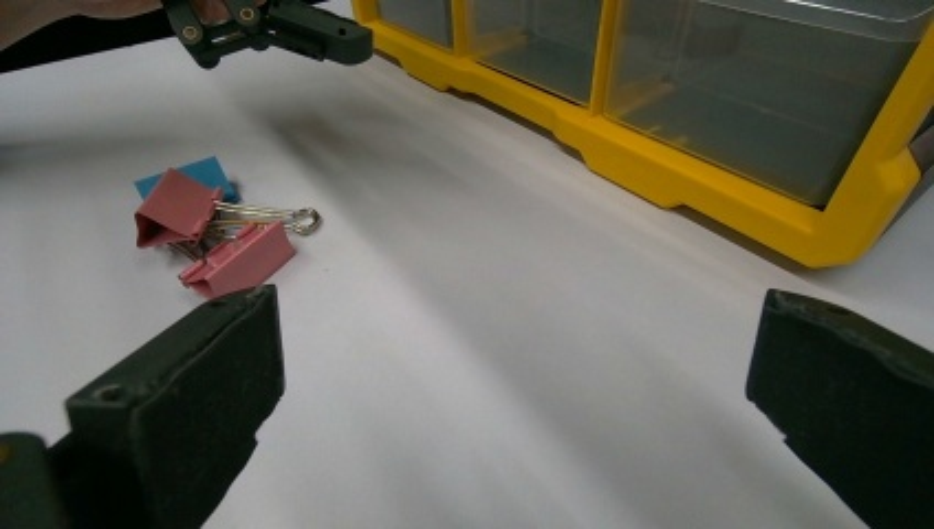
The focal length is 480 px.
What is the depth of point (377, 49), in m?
0.42
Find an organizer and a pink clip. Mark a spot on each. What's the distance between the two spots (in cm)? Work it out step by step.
Organizer: at (741, 104), depth ~ 19.5 cm
Pink clip: at (245, 258), depth ~ 20.5 cm
Difference in the image plane ~ 21.6 cm
Depth difference = 20.5 - 19.5 = 1.0 cm
Straight-line distance = sqrt(difference in the image plane**2 + depth difference**2) = sqrt(21.6**2 + 1.0**2) = 21.6 cm
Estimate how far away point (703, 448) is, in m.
0.15
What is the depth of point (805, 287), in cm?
19.0
